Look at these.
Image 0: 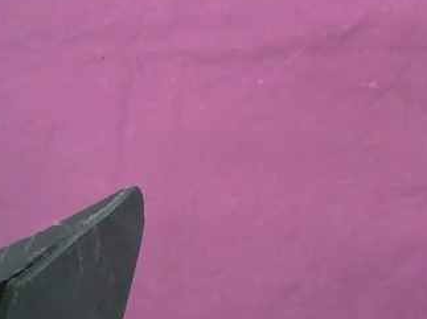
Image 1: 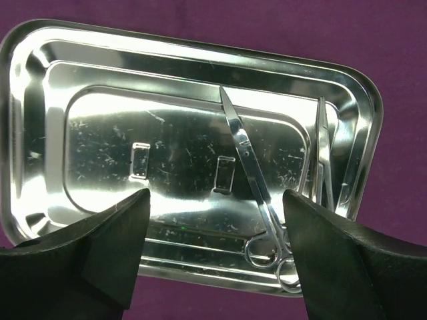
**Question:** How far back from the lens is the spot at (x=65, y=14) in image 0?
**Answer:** 16.2in

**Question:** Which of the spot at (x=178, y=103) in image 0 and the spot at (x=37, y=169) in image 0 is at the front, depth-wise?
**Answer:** the spot at (x=178, y=103) in image 0

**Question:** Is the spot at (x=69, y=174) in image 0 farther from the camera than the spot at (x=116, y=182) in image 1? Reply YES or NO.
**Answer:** YES

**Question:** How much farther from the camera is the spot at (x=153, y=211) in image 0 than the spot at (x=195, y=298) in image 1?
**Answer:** 6.4in

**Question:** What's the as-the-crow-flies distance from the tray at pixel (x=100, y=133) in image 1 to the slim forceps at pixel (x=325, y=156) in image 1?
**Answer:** 6.0in

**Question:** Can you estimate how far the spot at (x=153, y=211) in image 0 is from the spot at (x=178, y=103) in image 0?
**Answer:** 3.0in

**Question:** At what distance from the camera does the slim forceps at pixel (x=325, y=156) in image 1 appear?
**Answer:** 6.8in

